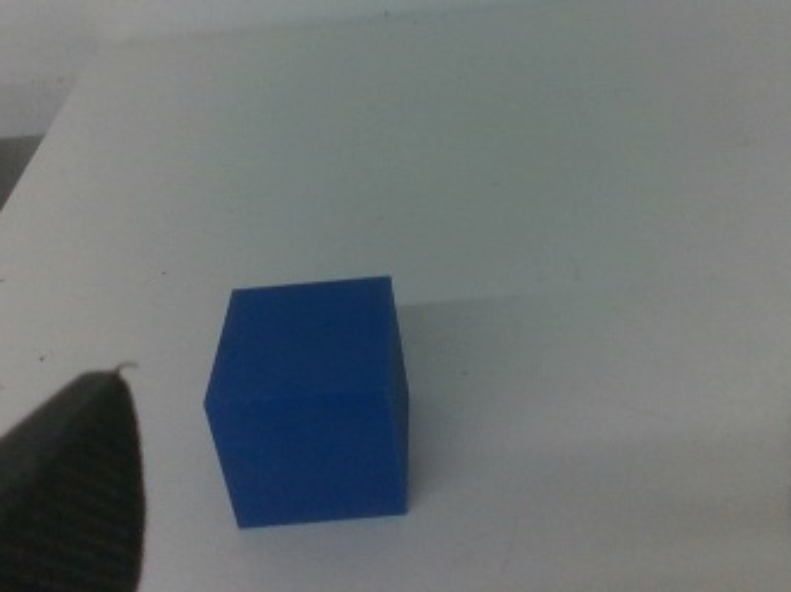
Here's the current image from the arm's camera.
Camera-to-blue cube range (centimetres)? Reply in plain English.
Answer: The camera is 29.2 centimeters from the blue cube.
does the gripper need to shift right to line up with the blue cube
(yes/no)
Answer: no
